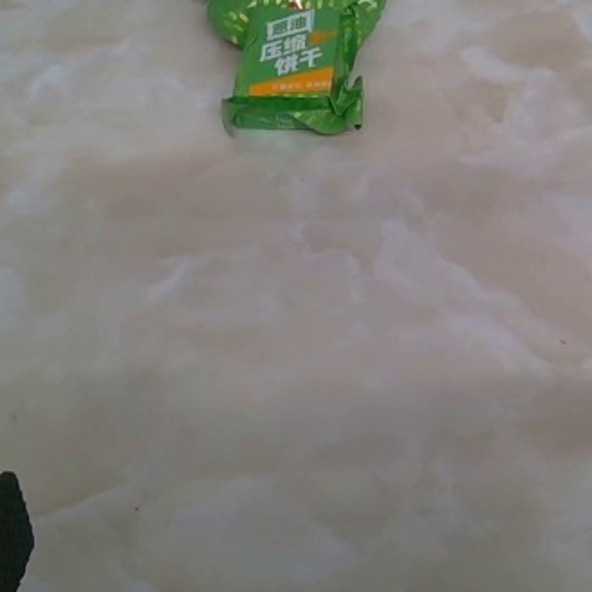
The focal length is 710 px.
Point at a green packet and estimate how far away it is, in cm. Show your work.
Pixel: (298, 56)
Endpoints: (239, 69), (351, 69)
Apparent size = 351 - 239 = 112 px
Actual size: about 3.6 cm
Distance = focal length * actual size / apparent size = 710 * 3.6 / 112 = 22.8 cm
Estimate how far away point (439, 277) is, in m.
0.195
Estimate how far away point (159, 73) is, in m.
0.251
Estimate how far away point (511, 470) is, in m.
0.161
